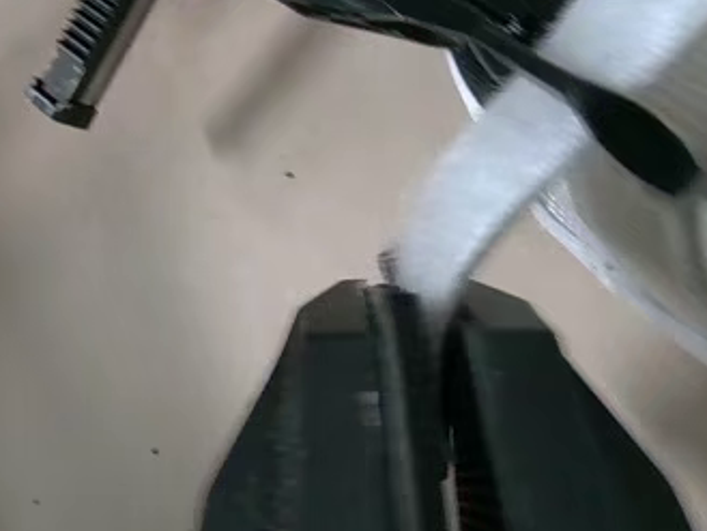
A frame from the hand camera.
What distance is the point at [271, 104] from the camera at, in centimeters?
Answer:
19.3 centimeters
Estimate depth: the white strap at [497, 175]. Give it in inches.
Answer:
3.4 inches
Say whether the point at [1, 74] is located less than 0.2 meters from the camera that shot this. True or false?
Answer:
false
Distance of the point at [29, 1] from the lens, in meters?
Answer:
0.274 meters
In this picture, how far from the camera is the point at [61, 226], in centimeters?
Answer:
22.0 centimeters
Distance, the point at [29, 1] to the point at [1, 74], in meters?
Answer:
0.028 meters
